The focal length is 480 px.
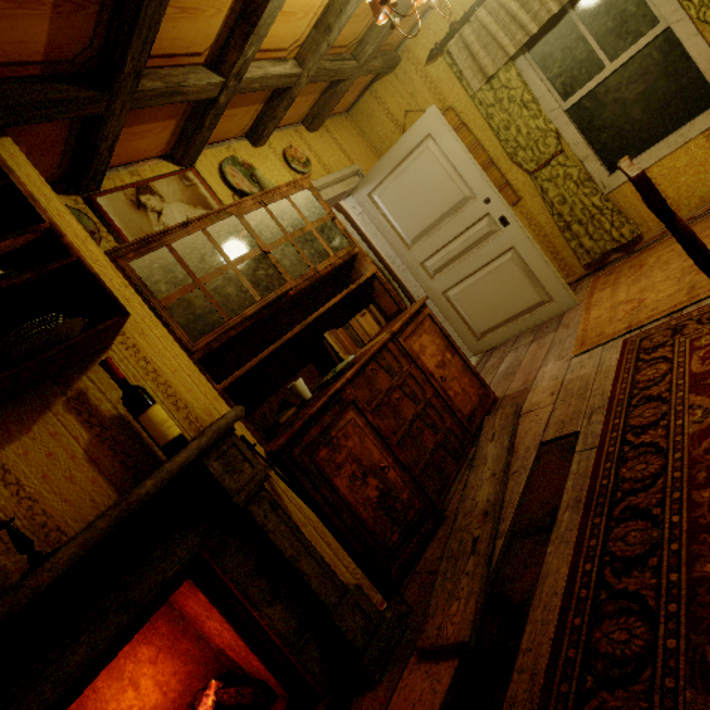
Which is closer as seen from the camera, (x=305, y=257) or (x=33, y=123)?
(x=33, y=123)

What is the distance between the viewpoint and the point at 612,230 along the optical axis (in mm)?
4535

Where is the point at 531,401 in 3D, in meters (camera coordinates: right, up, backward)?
(1.17, -0.31, -3.27)

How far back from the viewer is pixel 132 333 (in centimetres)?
207

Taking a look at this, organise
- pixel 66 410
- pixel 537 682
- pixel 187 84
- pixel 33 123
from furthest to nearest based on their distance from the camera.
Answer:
pixel 187 84
pixel 33 123
pixel 66 410
pixel 537 682

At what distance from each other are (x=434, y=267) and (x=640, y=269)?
5.52 feet

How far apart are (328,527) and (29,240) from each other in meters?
1.71

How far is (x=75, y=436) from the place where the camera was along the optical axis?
175 cm

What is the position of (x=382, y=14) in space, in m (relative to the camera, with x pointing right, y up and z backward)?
(0.15, 1.98, -2.82)

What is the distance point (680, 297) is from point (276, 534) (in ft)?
9.36

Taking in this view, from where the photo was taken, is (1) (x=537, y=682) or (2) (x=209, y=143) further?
(2) (x=209, y=143)

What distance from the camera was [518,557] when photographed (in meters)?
2.08

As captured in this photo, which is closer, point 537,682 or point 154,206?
point 537,682

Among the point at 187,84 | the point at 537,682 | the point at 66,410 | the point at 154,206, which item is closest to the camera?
the point at 537,682

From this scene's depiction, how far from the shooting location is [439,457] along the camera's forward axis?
302 centimetres

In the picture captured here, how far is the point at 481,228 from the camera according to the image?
4346mm

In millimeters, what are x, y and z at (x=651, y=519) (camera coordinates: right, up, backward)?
(1044, -585, -1772)

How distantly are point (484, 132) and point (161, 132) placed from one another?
10.1ft

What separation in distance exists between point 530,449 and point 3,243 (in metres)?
2.66

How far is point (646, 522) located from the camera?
177 cm

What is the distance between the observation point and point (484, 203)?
423 cm

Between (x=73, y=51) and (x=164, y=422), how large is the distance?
1730mm

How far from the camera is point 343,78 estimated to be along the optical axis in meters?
4.17
